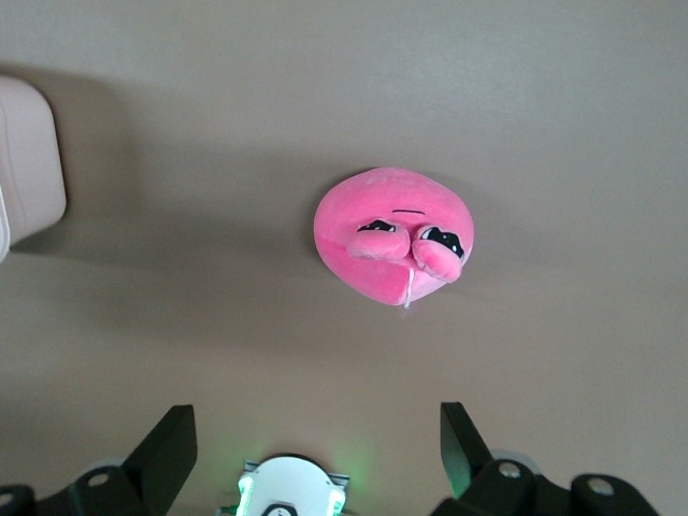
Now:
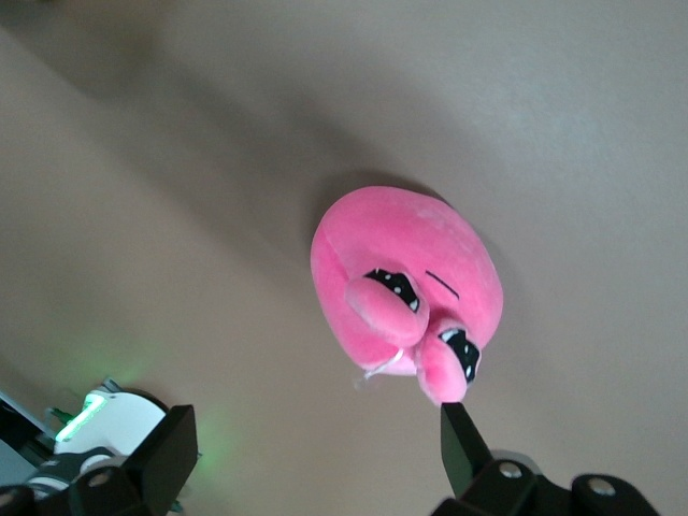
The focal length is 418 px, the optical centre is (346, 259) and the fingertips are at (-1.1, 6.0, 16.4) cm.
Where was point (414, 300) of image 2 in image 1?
[391, 227]
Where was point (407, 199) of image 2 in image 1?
[356, 180]
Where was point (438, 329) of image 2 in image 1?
[418, 235]
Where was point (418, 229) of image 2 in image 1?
[372, 190]
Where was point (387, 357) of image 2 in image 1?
[406, 280]
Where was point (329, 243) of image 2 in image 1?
[325, 238]
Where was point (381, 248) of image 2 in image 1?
[356, 217]
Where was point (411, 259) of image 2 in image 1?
[378, 210]
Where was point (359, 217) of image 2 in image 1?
[333, 209]
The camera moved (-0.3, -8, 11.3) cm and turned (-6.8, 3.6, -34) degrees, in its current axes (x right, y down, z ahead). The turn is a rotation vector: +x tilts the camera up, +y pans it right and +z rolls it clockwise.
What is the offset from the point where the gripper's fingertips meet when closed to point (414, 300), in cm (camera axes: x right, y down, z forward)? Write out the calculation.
Same point in image 1: (391, 227)
Lens distortion: small
Without the rotation = (391, 227) rotated by (6.8, -3.6, 34) degrees = (391, 203)
Disparity in y = 203 − 300 = -97 px
Pixels from centre = 203 − 259 = -56 px
Depth = (focal length × move down − pixels from centre × move ahead) / disparity = (418 × (-8) − (-56) × 11.3) / (-97) = (-3344 − (-632.8)) / (-97) = -2711.2 / (-97) = 28.0 cm
Right of the camera = (x − centre x) × depth / focal length = (414 − 346) × 28.0 / 418 = 4.6 cm
Down from the camera = (y − centre y) × depth / focal length = (300 − 259) × 28.0 / 418 = 2.7 cm
Offset = (right, down, depth) − fingertips = (4.6, 2.7, 28.0) − (-1.1, 6.0, 16.4) = (5.7, -3.3, 11.6) cm
Would closing now pinch that exact spot? no
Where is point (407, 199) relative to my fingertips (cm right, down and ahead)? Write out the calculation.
Same point in image 1: (356, 180)
Lens distortion: small
Without the rotation = (356, 180) rotated by (6.8, -3.6, 34) degrees = (389, 143)
Disparity in y = 143 − 199 = -56 px
Pixels from centre = 143 − 259 = -116 px
Depth = (focal length × move down − pixels from centre × move ahead) / disparity = (418 × (-8) − (-116) × 11.3) / (-56) = (-3344 − (-1310.8)) / (-56) = -2033.2 / (-56) = 36.3 cm
Right of the camera = (x − centre x) × depth / focal length = (407 − 346) × 36.3 / 418 = 5.3 cm
Down from the camera = (y − centre y) × depth / focal length = (199 − 259) × 36.3 / 418 = -5.2 cm
Offset = (right, down, depth) − fingertips = (5.3, -5.2, 36.3) − (-1.1, 6.0, 16.4) = (6.4, -11.2, 19.9) cm
Would closing now pinch that exact spot? no
